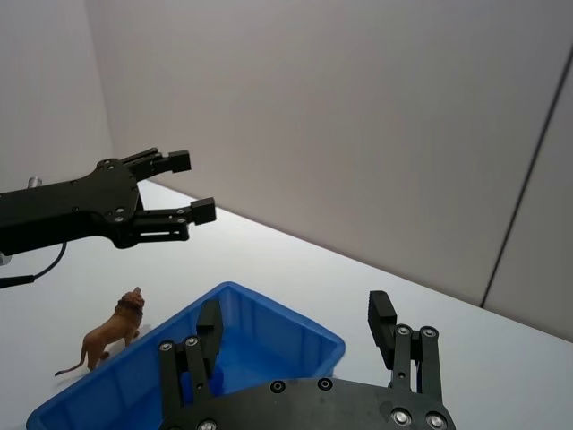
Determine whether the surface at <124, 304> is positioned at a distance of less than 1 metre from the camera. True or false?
true
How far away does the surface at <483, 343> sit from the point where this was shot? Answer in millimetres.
467 millimetres
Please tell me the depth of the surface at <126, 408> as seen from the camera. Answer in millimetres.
365 millimetres
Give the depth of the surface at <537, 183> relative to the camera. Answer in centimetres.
43.8 centimetres
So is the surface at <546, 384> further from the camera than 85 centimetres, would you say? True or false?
false
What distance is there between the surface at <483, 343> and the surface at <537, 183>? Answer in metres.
0.220 metres
